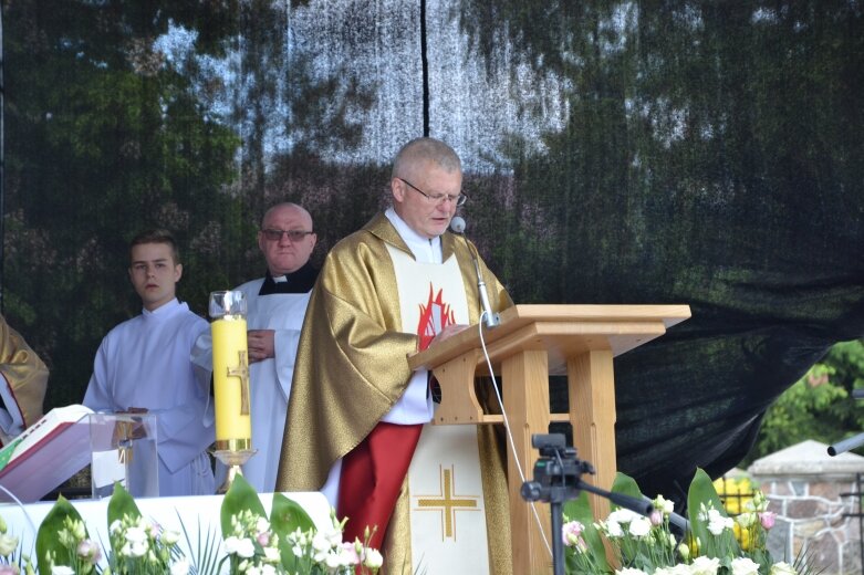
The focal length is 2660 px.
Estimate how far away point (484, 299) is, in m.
7.174
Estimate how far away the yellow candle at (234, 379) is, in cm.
606.2
